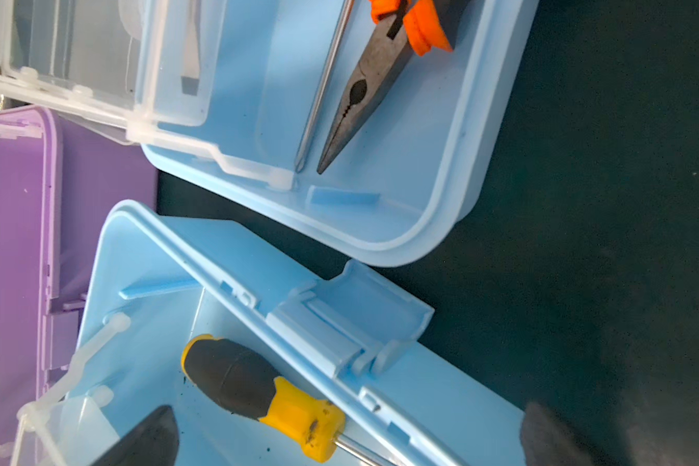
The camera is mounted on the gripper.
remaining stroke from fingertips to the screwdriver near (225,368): 0.079 m.
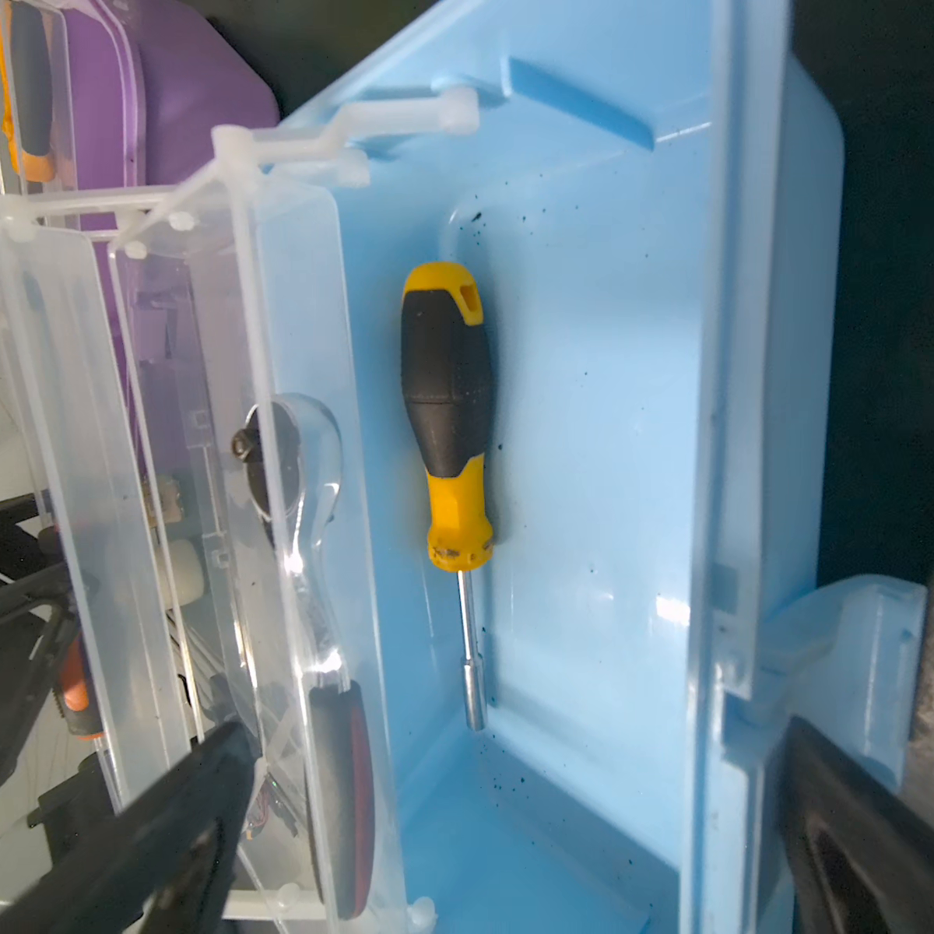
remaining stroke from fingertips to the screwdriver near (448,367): 0.102 m.
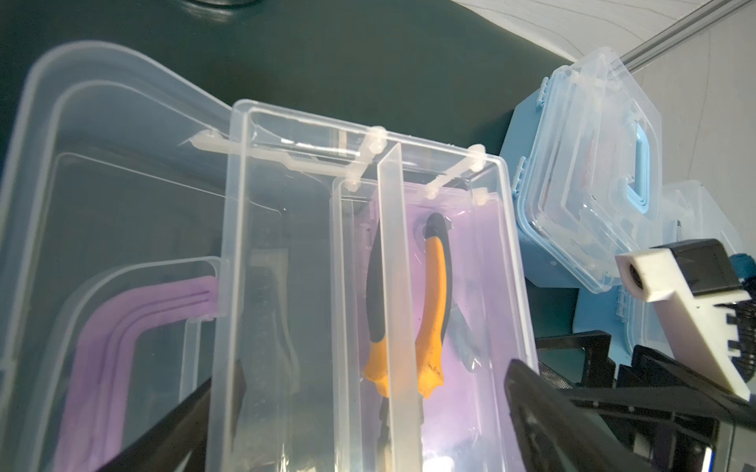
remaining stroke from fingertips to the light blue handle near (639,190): 0.207 m.
